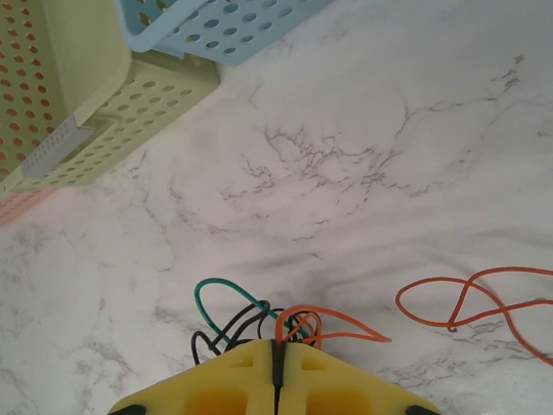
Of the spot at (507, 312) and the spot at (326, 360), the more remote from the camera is the spot at (507, 312).
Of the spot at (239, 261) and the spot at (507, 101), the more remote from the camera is the spot at (239, 261).
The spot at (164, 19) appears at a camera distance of 7.7 in.
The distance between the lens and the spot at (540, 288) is 7.1 in.
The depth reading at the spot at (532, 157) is 7.1 in.
